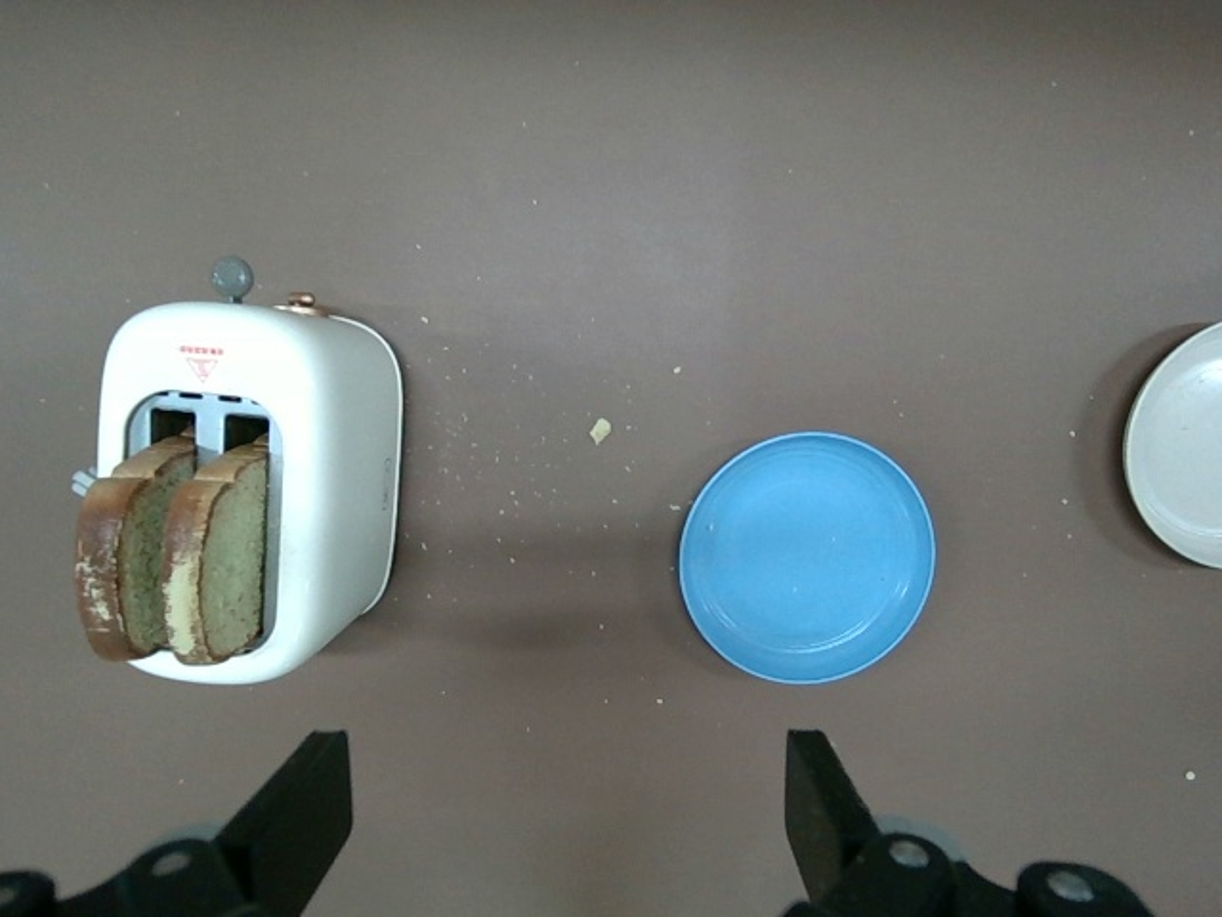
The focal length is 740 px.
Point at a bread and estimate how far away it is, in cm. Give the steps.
Position in the image: (121, 524)
Opposite edges: (108, 658), (144, 449)
Size in pixels = sqrt((144 - 108)**2 + (658 - 449)**2) = 212 px
Physical size ~ 10.8 cm
Depth = focal length * physical size / size in pixels = 740 * 10.8 / 212 = 37.7 cm
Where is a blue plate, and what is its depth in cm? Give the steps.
Position in the image: (808, 553)
Opposite edges: (716, 649), (898, 467)
Size in pixels = sqrt((898 - 716)**2 + (649 - 467)**2) = 257 px
Physical size ~ 19.8 cm
Depth = focal length * physical size / size in pixels = 740 * 19.8 / 257 = 57.0 cm
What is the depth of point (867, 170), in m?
0.554
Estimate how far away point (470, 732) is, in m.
0.602
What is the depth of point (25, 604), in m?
0.583
